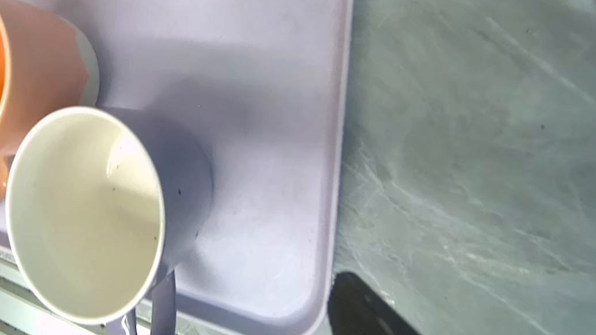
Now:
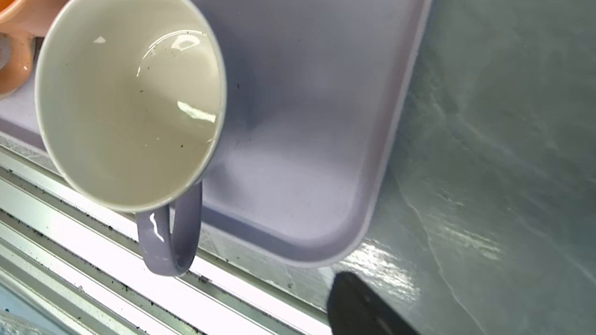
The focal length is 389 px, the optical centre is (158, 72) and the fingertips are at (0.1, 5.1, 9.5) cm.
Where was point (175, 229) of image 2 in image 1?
[154, 327]
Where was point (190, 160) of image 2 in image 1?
[146, 265]
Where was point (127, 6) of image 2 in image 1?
[80, 131]
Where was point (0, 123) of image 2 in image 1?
out of view
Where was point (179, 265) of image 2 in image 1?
out of view
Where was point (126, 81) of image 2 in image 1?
[93, 186]
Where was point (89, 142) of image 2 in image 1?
[57, 257]
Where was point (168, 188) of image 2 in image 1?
[128, 295]
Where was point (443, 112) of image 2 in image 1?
[378, 180]
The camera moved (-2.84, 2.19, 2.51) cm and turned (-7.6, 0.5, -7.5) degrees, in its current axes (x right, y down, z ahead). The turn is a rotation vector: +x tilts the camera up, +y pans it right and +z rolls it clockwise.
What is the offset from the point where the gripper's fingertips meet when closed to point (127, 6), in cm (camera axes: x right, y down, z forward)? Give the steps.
Same point in image 1: (80, 131)
Lens distortion: small, but non-square pixels can throw off triangulation
Depth ≈ 17.7 cm
Right of the camera ≈ -1.4 cm
Down from the camera ≈ -2.8 cm
From the fingertips = (right, down, depth) - fingertips = (-1.4, -2.8, 17.7) - (0.1, 5.1, 9.5) = (-1.5, -7.9, 8.2) cm
Between the fingers? no
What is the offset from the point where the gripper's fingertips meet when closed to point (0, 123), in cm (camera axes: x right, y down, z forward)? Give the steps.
Same point in image 1: out of view, so can't triangulate
Depth ≈ 28.1 cm
Right of the camera ≈ -11.4 cm
Down from the camera ≈ 3.4 cm
From the fingertips = (right, down, depth) - fingertips = (-11.4, 3.4, 28.1) - (0.1, 5.1, 9.5) = (-11.5, -1.7, 18.6) cm
Between the fingers? no
